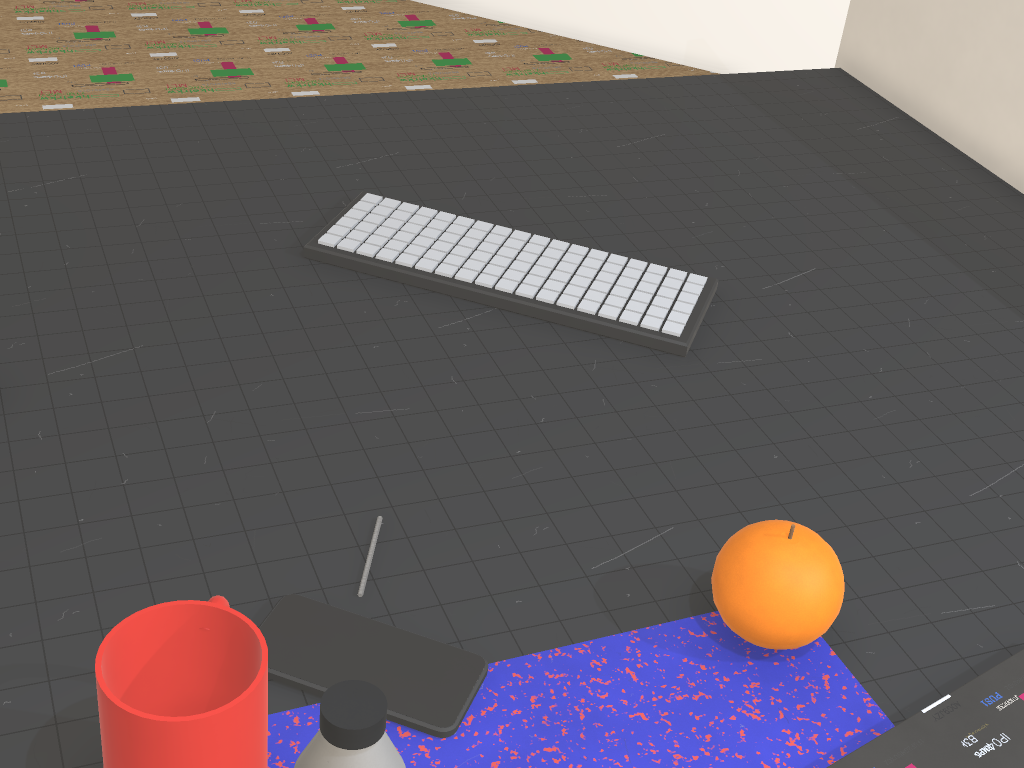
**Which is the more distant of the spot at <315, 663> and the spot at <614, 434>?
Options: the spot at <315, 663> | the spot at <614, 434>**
the spot at <614, 434>

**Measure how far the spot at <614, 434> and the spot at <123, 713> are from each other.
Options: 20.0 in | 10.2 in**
20.0 in

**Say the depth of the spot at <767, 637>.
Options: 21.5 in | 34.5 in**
34.5 in

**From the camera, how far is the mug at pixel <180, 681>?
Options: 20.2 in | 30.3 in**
30.3 in

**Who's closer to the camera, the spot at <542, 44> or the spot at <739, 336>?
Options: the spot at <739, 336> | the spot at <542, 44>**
the spot at <739, 336>

